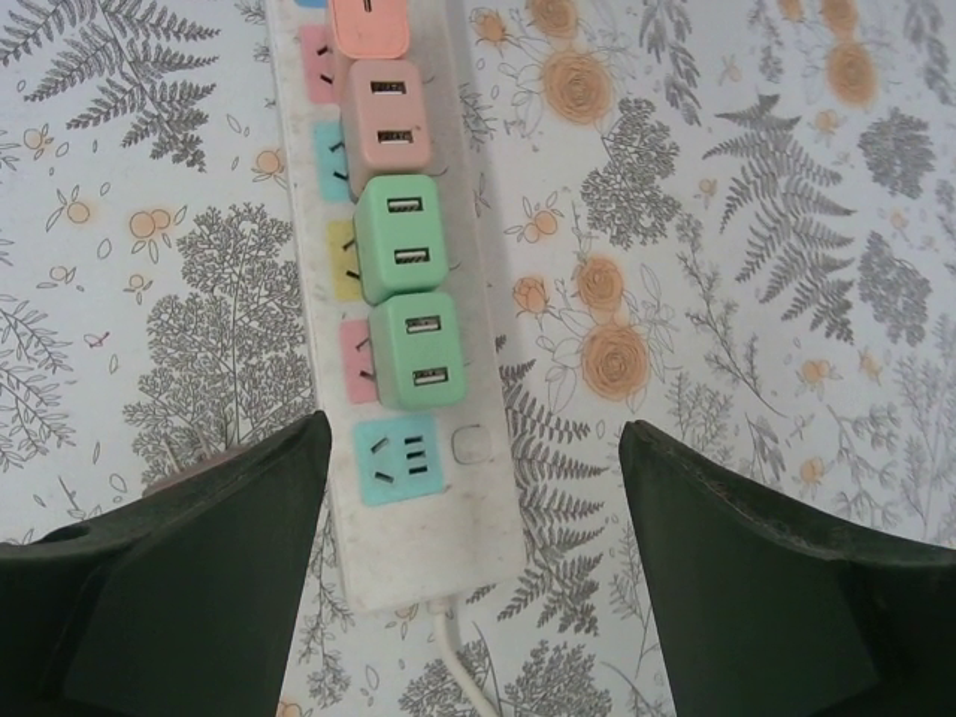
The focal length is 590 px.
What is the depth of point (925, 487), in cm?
36.3
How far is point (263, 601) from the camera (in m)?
0.105
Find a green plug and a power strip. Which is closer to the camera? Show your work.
Green plug: at (399, 235), depth ~ 20.2 cm
Power strip: at (416, 544), depth ~ 24.2 cm
Compare the depths: 20.2 < 24.2
Closer to the camera: green plug
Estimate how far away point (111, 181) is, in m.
0.247
